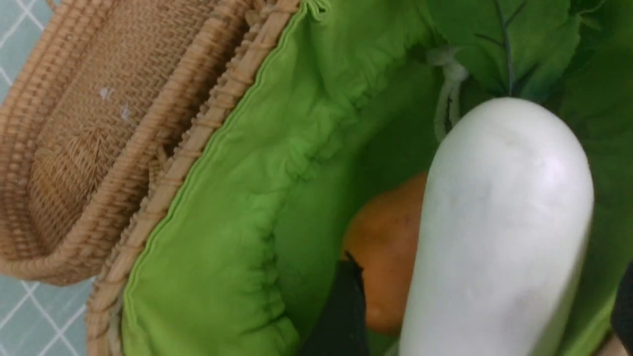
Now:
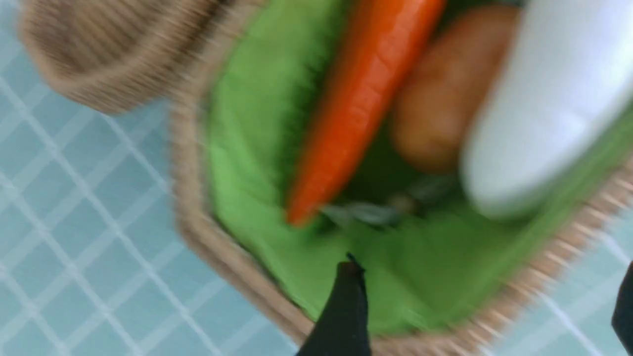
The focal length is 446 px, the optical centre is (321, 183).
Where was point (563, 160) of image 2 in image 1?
out of view
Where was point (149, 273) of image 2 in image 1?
out of view
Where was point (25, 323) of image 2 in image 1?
out of view
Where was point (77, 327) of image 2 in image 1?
out of view
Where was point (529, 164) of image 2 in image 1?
out of view
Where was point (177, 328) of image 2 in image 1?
out of view
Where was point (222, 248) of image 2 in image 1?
out of view
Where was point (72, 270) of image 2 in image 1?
out of view
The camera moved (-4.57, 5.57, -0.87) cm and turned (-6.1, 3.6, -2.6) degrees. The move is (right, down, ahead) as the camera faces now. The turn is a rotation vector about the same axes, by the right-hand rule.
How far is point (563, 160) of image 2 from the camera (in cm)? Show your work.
Same point in image 1: out of view, so can't triangulate
Depth ≈ 15.1 cm
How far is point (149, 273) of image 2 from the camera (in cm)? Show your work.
Same point in image 1: out of view, so can't triangulate
Depth ≈ 32.2 cm
